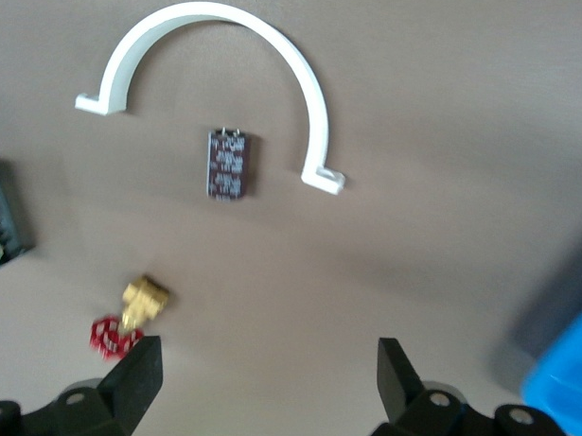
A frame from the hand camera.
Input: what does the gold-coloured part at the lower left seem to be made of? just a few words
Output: brass or similar metal
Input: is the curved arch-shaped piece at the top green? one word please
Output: white
Input: What's the depth to the small brass valve at (143, 300)?
Output: About 12.8 in.
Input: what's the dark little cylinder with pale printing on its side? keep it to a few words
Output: an electrolytic capacitor
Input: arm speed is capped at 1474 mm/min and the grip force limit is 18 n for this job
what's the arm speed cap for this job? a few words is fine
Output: 1474 mm/min
